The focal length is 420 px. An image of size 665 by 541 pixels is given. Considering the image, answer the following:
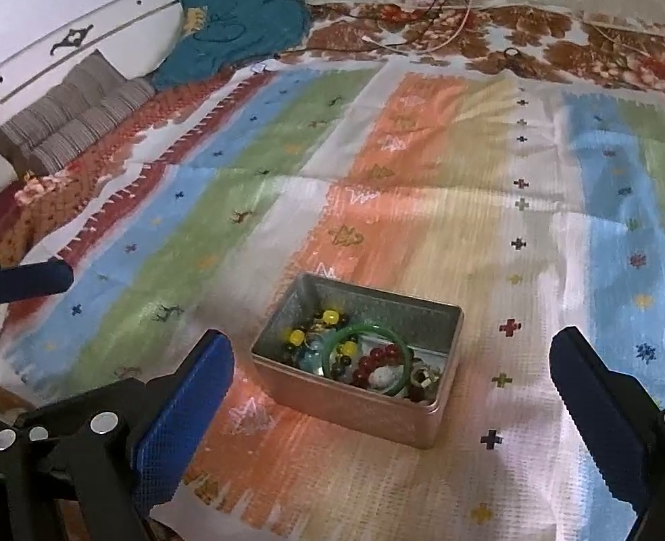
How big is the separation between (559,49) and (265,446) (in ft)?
3.146

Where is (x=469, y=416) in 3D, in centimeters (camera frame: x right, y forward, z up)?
(10.1, 29.4, -11.5)

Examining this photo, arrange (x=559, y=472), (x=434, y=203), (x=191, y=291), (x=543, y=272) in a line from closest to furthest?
(x=559, y=472), (x=543, y=272), (x=191, y=291), (x=434, y=203)

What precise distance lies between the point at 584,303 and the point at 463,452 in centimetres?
19.4

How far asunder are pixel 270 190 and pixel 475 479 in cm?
41.8

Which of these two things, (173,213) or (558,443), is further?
(173,213)

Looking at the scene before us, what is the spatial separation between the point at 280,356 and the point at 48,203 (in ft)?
1.871

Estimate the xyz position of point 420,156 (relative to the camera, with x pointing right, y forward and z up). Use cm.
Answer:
(12.1, 55.4, 15.8)

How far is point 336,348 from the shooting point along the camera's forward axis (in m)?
0.356

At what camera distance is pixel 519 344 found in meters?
0.330

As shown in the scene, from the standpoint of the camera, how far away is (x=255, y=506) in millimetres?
261

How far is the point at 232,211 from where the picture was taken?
0.525 m

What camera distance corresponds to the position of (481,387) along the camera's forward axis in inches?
12.30

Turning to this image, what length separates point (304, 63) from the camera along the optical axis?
878mm

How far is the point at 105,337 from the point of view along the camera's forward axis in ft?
1.325

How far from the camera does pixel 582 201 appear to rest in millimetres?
439

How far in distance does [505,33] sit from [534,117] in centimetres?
40.4

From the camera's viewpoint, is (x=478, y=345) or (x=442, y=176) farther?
(x=442, y=176)

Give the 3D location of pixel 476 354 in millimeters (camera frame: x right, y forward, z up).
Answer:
(121, 339, -75)

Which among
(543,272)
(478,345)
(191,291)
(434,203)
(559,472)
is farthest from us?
(434,203)

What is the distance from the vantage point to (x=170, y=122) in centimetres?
77.5

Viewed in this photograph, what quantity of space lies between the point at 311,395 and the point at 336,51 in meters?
0.859

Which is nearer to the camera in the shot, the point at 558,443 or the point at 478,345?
the point at 558,443
